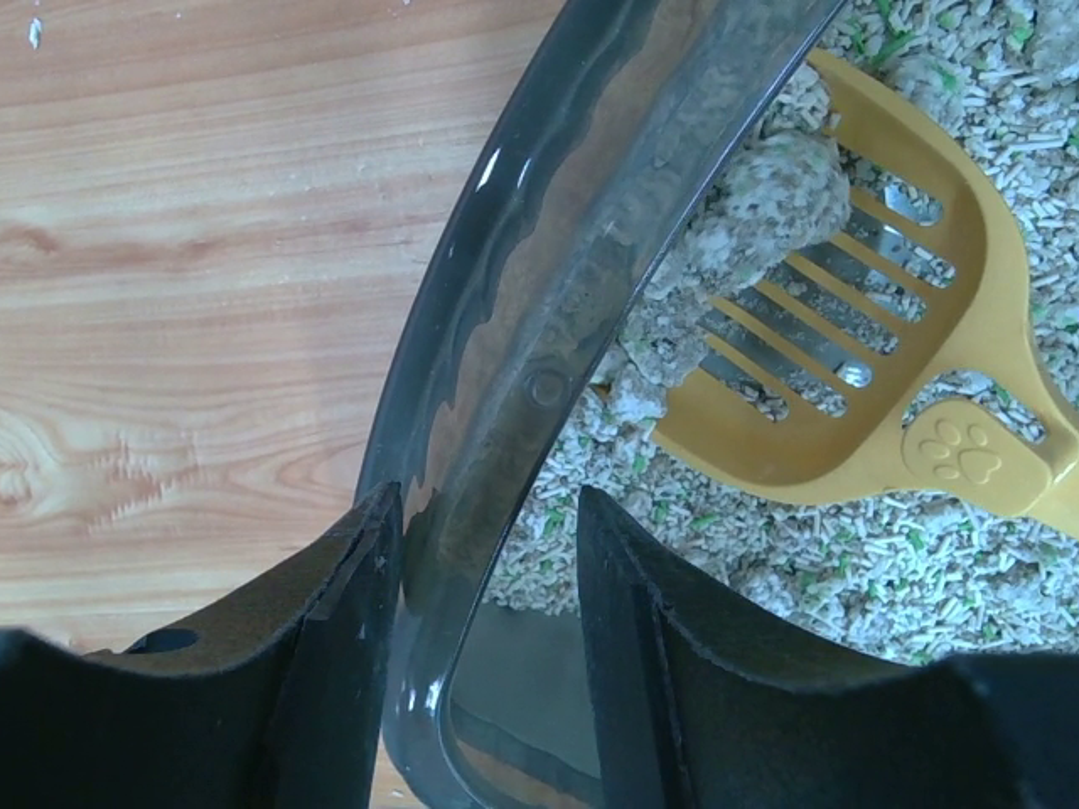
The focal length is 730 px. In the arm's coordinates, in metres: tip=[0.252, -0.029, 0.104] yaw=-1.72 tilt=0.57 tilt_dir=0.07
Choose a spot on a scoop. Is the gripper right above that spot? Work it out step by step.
Scoop: pixel (818, 455)
Spot straight below the gripper: (489, 496)
Error right in the image ≈ 0.079 m
Error up in the image ≈ -0.007 m (as if seen from straight overhead; perspective puts the point's pixel above the landing spot)
Image right, in the arm's axes = (cos(yaw), sin(yaw)) = (cos(-1.72), sin(-1.72)) = (-0.149, -0.989)
Image up, in the arm's axes = (-sin(yaw), cos(yaw)) = (0.989, -0.149)
Move = error right * image right + error up * image up = 0.079 * (-0.149, -0.989) + (-0.007) * (0.989, -0.149) = (-0.019, -0.077) m
Goal = tip + move = (0.252, -0.029) + (-0.019, -0.077) = (0.233, -0.106) m
Distance to move = sqrt((-0.019)^2 + (-0.077)^2) = 0.079 m
Lined up (within 0.02 m)? 0.079 >= 0.02, so no
